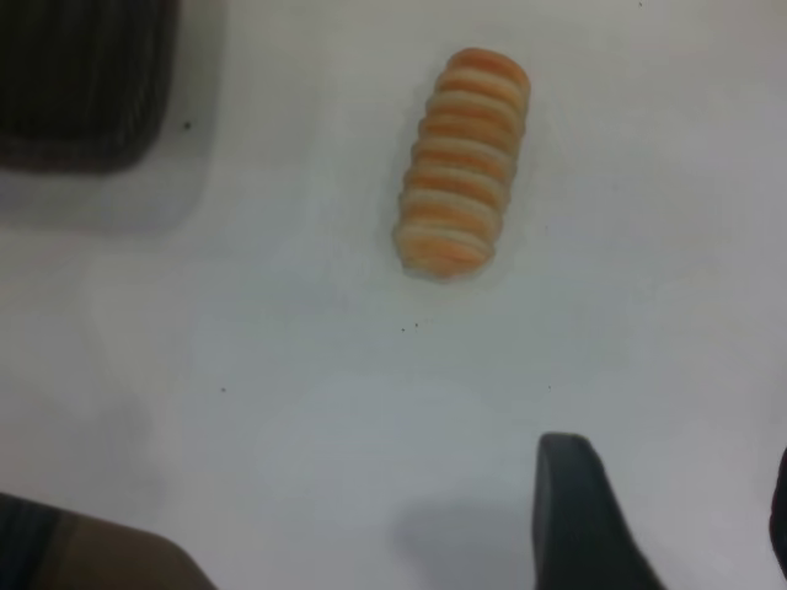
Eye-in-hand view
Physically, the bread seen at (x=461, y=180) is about 6 inches in length.
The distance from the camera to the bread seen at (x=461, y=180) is 17 inches.
